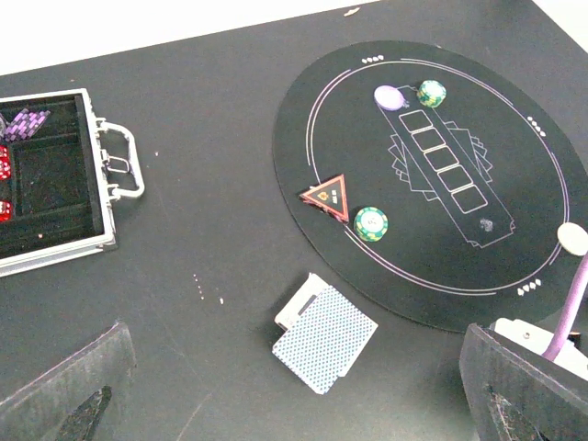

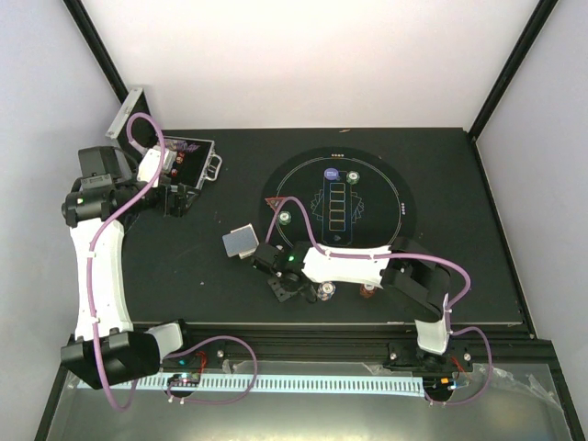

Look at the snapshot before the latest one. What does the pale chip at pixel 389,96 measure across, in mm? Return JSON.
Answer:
{"value_mm": 48}
